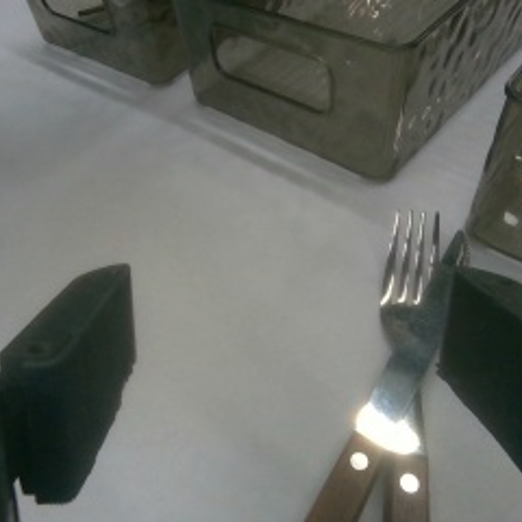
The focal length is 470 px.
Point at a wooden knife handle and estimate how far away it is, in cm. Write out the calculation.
Location: (342, 486)
Opposite edges: (328, 475), (369, 495)
Apparent size = √((369 − 328)² + (495 − 475)²) = 46 px
True size ≈ 1.4 cm
Distance = focal length × true size / apparent size = 470 × 1.4 / 46 = 14.3 cm
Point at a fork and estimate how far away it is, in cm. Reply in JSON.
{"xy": [407, 270], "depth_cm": 21.6}
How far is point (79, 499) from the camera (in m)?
0.171
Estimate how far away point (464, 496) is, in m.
0.158
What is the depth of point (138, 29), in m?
0.306
